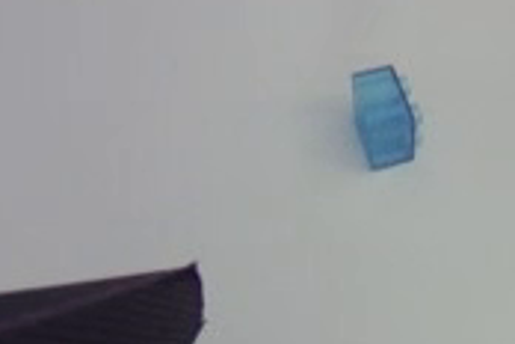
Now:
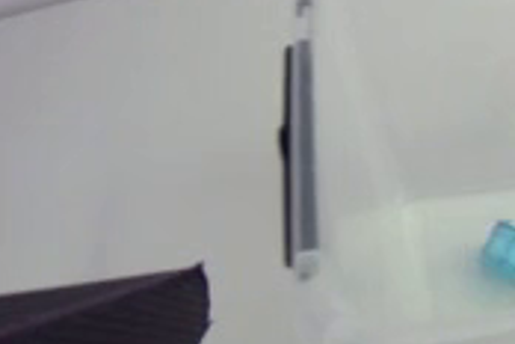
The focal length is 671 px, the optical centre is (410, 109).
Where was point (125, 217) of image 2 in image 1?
out of view
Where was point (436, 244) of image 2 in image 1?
out of view
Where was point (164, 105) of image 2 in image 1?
out of view
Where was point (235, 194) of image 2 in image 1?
out of view
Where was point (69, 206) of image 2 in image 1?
out of view
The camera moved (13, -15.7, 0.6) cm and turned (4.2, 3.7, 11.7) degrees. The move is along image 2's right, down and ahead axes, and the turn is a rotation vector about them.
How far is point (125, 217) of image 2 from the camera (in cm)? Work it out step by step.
Match in image 1: out of view, so can't triangulate
Depth by eye ≈ 40.9 cm
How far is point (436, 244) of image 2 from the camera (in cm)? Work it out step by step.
Match in image 1: out of view, so can't triangulate
Depth by eye ≈ 38.3 cm
